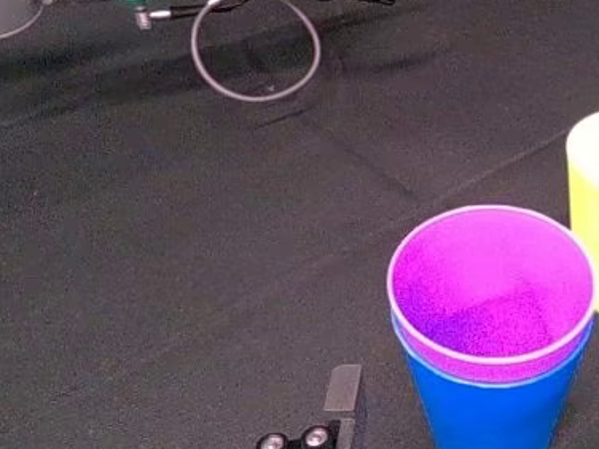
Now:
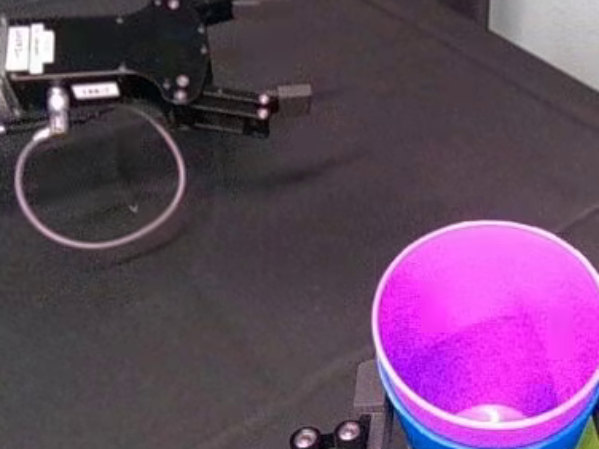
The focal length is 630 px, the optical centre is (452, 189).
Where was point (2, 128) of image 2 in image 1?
[169, 12]
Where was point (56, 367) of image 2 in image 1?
[232, 190]
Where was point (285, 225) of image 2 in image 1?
[401, 95]
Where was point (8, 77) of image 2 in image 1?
out of view
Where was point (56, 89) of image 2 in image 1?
out of view
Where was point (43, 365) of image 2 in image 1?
[221, 190]
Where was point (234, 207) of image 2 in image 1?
[355, 85]
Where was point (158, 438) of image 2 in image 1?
[326, 231]
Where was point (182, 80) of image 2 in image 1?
out of view
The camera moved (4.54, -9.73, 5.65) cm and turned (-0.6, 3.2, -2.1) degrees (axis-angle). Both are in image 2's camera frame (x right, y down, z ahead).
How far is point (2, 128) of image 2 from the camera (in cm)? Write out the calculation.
Match in image 1: (169, 12)
Lens distortion: too large to triangulate
Depth by eye: about 35.7 cm
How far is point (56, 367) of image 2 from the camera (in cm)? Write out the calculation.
Match in image 1: (232, 190)
Lens distortion: small
Without the rotation = (232, 190) rotated by (0.6, -3.2, 2.1) degrees = (192, 174)
Parallax in y = 174 - 367 = -193 px
Pixels from centre = 174 - 189 = -15 px
Depth = (focal length * move down - pixels from centre * move ahead) / parallax = (630 * (-9.73) - (-15) * 5.65) / (-193) = (-6129.9 - (-84.75)) / (-193) = -6045.15 / (-193) = 31.3 cm
